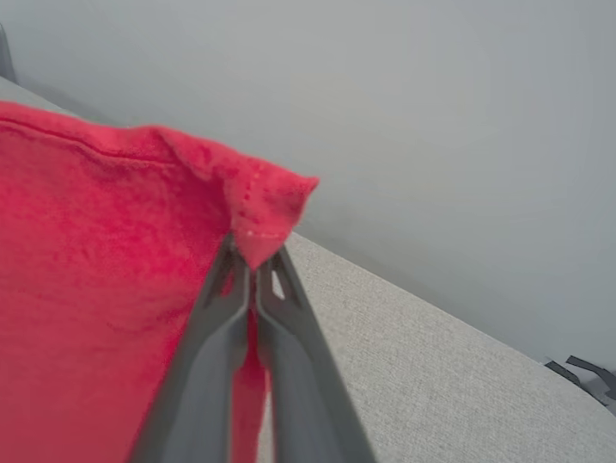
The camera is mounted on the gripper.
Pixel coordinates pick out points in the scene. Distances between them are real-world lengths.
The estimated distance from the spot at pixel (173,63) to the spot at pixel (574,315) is 25.5 inches.
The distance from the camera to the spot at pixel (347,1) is 17.6 inches.
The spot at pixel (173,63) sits 23.3 inches from the camera.
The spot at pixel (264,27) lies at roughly 19.7 inches from the camera.
